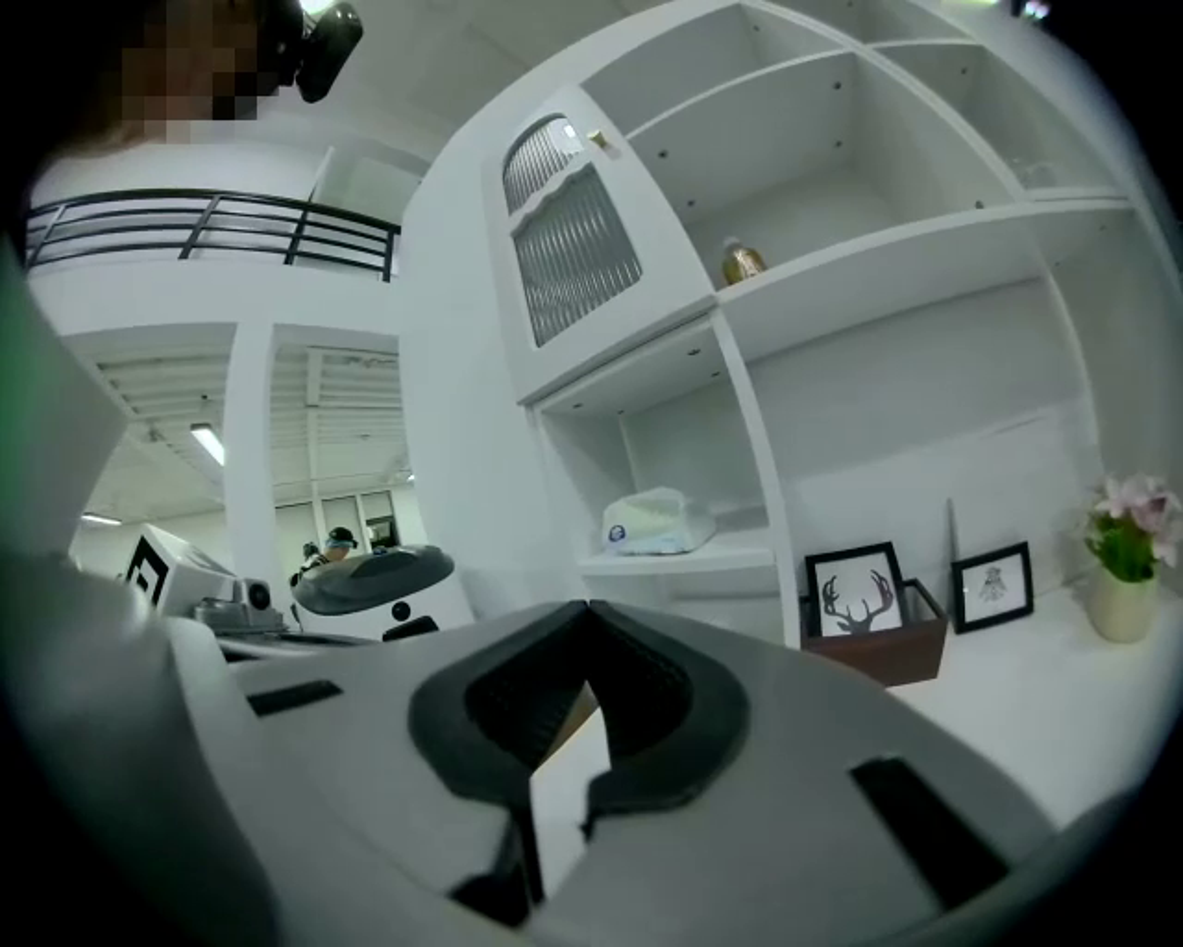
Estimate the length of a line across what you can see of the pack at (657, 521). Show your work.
Physical size: about 14.7 cm
Edge pixels: (603, 521), (714, 521)
Apparent size = 714 - 603 = 111 px
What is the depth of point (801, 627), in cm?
30.3
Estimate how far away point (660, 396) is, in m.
0.486
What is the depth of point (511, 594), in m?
0.937
